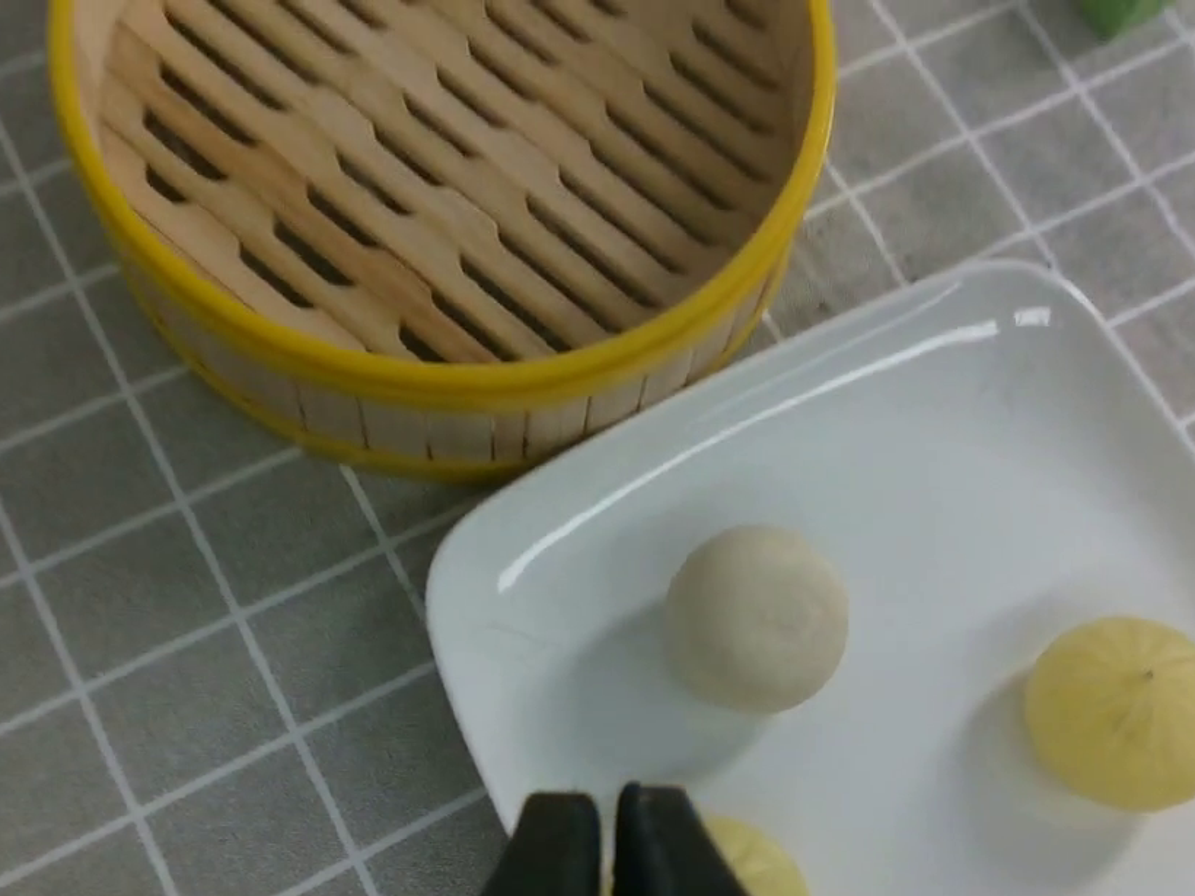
Q1. Test: the off-white bun at (x=757, y=606) width greater than 3 centimetres? (yes/no)
A1. yes

Q2. Please tell me whether the off-white bun at (x=757, y=606) or the plate at (x=945, y=434) is farther from the camera.
A2. the plate

Q3. Estimate how far from the lens the basket at (x=452, y=198) is.
A3. 40.3 centimetres

